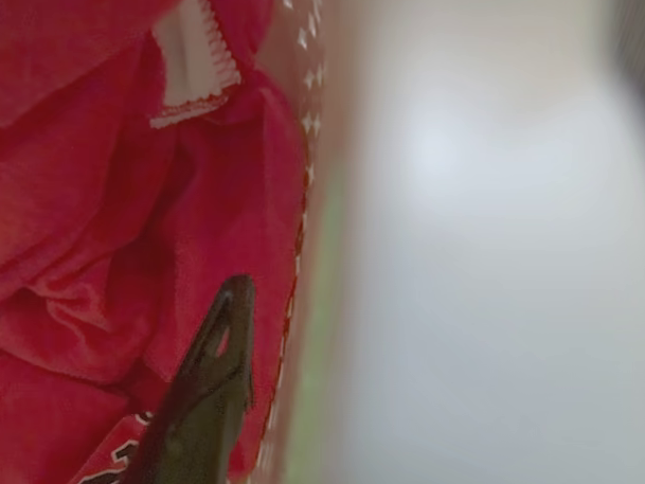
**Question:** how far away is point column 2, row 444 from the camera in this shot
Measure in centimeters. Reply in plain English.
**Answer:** The z-distance from the camera to point column 2, row 444 is 15.7 cm.

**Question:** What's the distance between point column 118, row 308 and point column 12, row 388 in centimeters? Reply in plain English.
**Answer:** A string stretched from point column 118, row 308 to point column 12, row 388 would measure 4.4 cm.

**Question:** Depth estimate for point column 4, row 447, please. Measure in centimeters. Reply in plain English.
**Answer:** The image puts point column 4, row 447 at a depth of 15.7 cm.

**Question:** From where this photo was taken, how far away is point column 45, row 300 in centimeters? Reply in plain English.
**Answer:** The distance between the camera and point column 45, row 300 comes out to 16.0 cm.

